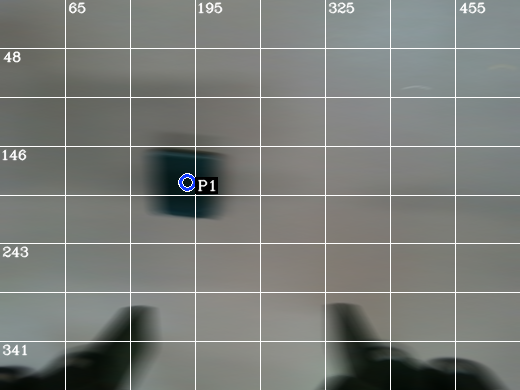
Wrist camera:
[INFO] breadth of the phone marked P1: 72 millimetres
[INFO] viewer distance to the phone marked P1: 372 millimetres
